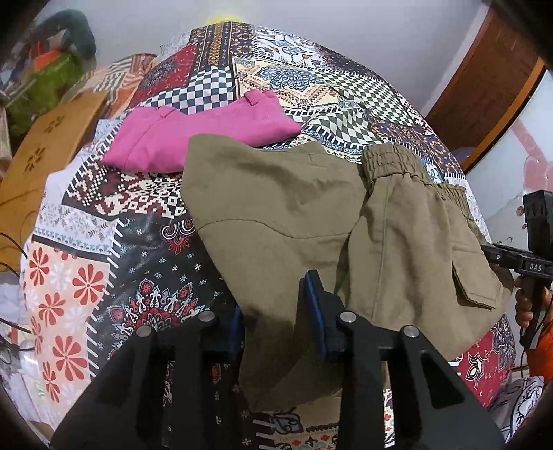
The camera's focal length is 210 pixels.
How far is the point at (x=258, y=243) from me, looking through this camera? Use a full sentence.
=> Seen from the camera, the point at (x=258, y=243) lies at a depth of 122 millimetres.
Tell me the distance from the viewpoint to the point at (x=281, y=137). Use a full sentence.
=> The camera is separated from the point at (x=281, y=137) by 226 millimetres.
The point at (x=403, y=140) or the point at (x=172, y=120): which one is nearer the camera? Use a full sentence.
=> Between the point at (x=403, y=140) and the point at (x=172, y=120), the one that comes first in depth is the point at (x=172, y=120).
